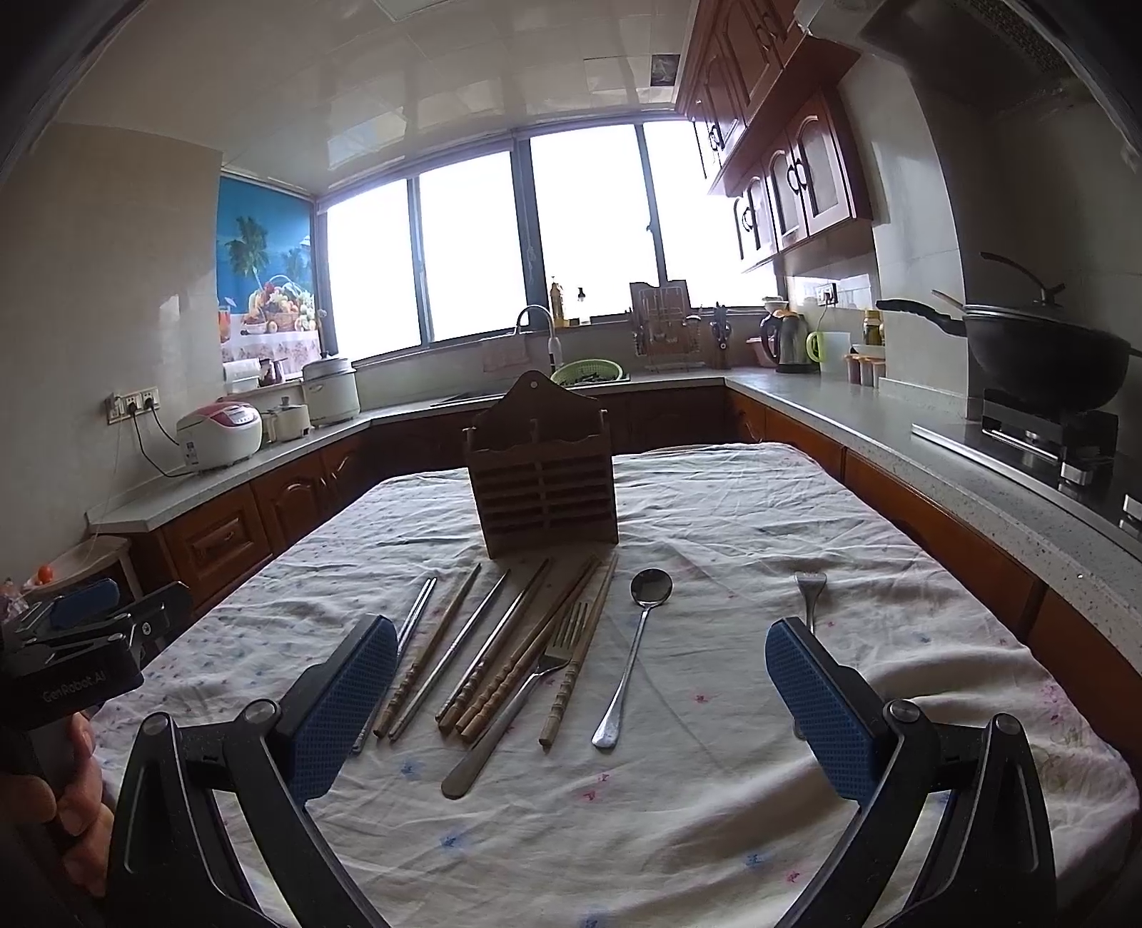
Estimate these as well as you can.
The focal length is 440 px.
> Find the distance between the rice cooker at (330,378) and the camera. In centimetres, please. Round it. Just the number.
169
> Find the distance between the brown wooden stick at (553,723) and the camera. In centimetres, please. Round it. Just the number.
23
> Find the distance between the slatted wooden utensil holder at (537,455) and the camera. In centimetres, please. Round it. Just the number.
43
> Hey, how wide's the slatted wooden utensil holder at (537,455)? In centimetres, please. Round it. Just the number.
14
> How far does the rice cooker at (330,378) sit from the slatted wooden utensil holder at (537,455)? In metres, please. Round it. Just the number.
1.71
